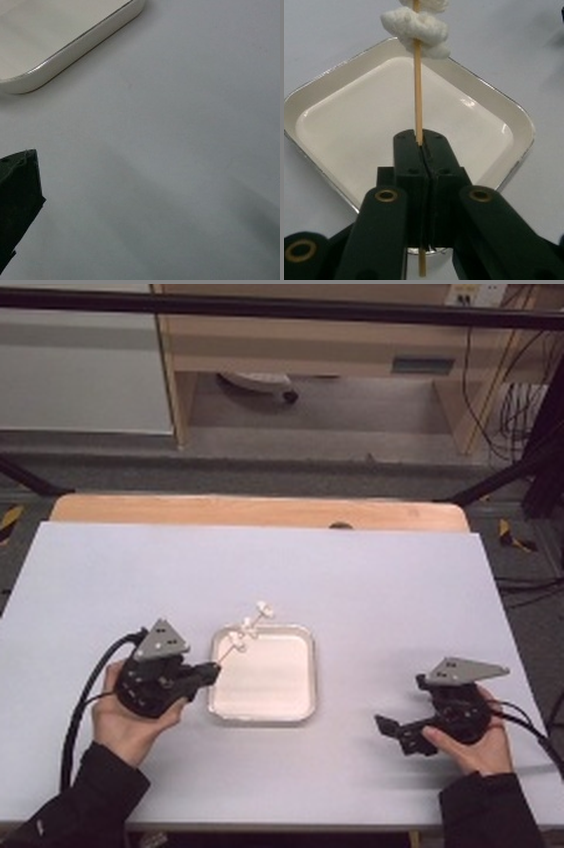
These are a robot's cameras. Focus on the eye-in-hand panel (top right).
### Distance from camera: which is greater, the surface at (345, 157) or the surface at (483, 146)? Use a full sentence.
Depth comparison of the surface at (345, 157) and the surface at (483, 146): the farther is the surface at (483, 146).

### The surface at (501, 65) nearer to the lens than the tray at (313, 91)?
nope

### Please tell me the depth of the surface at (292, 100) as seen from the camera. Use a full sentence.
Relative to the camera, the surface at (292, 100) sits at a depth of 185 mm.

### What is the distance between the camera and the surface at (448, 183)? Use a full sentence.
The z-distance from the camera to the surface at (448, 183) is 76 mm.

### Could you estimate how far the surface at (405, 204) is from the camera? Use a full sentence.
The surface at (405, 204) appears at a camera distance of 65 mm.

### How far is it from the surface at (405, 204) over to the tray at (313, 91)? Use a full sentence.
As the crow flies, the surface at (405, 204) to the tray at (313, 91) is 163 mm.

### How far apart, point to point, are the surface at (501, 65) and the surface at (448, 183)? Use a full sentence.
The real-world distance between the surface at (501, 65) and the surface at (448, 183) is approximately 234 mm.

